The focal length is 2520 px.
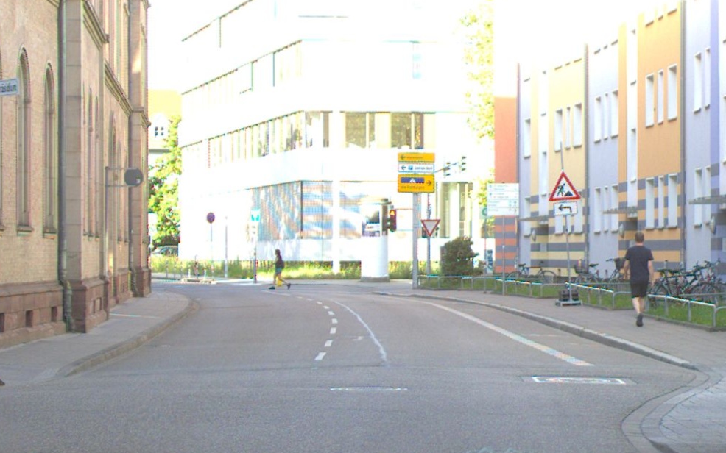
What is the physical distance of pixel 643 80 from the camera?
240 feet

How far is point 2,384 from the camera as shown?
28833mm

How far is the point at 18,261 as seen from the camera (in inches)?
1438

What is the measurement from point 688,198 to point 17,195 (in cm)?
3214

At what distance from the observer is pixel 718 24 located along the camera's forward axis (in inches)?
2416

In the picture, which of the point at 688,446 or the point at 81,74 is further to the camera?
the point at 81,74

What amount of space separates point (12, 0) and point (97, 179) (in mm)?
8433

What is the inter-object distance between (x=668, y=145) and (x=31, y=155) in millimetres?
33653

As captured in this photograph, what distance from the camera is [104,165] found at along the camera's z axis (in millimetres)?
44493

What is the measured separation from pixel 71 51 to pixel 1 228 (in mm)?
11051

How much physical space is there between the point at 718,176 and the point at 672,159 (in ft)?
21.9

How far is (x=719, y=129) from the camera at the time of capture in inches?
2406

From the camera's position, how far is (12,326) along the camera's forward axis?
3561 cm

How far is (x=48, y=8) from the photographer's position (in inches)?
1567

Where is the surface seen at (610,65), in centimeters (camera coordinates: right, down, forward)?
(774, -501, 7885)

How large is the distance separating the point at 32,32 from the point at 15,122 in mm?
1511

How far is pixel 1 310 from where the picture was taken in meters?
32.1

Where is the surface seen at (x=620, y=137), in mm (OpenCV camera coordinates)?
(7936, -2713, 77618)

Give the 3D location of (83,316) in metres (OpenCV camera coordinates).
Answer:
(-4.80, 1.54, 43.51)
